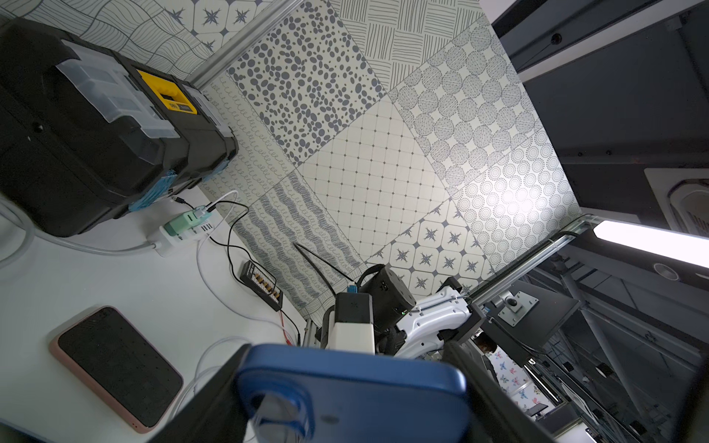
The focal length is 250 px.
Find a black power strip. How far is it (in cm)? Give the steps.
Pixel: (254, 277)
Edges: (242, 267), (282, 302)
Span in pixels = √((282 − 242)² + (302 − 267)²) = 53 px
Physical span ≈ 14.0 cm
Distance from the camera = focal length × physical span / span in pixels = 250 × 14.0 / 53 = 66.0 cm
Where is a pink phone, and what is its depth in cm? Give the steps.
Pixel: (104, 351)
Edges: (75, 323), (167, 408)
Span in pixels = √((167 − 75)² + (408 − 323)²) = 125 px
Physical span ≈ 13.9 cm
Distance from the camera = focal length × physical span / span in pixels = 250 × 13.9 / 125 = 27.8 cm
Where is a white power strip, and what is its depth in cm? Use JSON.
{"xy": [171, 243], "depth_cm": 44.1}
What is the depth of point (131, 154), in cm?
29.8
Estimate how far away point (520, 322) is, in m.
0.744
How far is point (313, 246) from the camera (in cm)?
76.9
